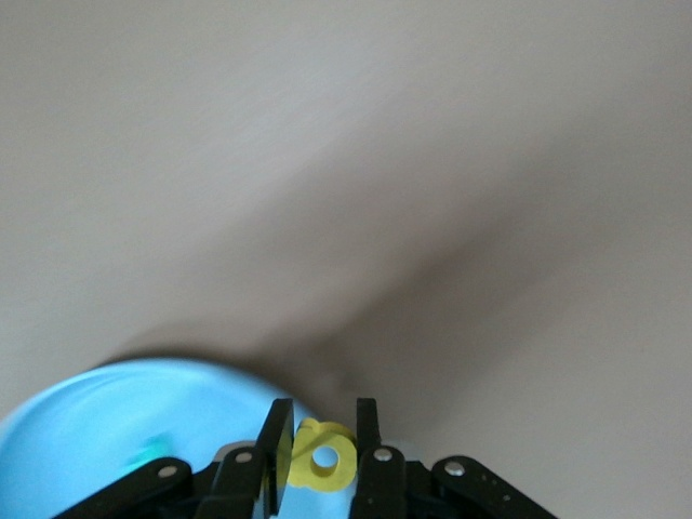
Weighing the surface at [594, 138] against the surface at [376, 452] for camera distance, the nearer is the surface at [376, 452].
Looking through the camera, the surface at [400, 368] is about 230 mm away.
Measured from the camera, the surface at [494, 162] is 207 mm away.
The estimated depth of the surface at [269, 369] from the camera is 228 mm.
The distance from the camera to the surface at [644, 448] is 246 mm.
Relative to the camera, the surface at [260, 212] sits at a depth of 210 mm.
